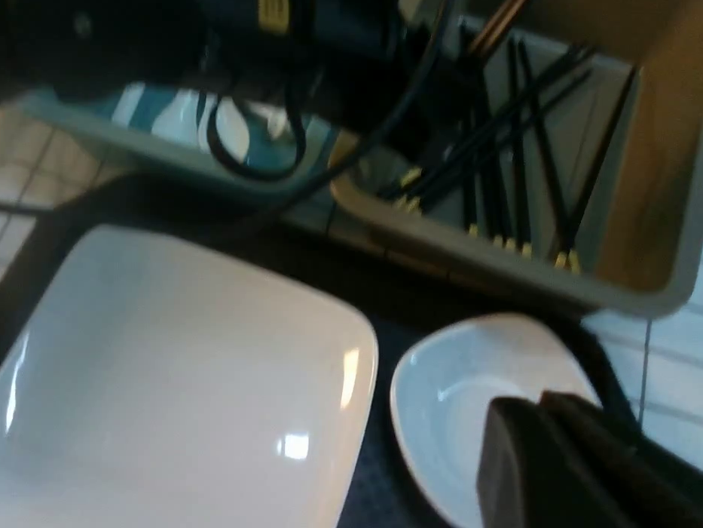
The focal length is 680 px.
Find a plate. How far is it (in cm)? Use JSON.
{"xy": [496, 355], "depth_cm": 46.0}
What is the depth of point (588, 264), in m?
0.51
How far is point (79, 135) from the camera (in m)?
0.46
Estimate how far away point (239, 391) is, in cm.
46.0
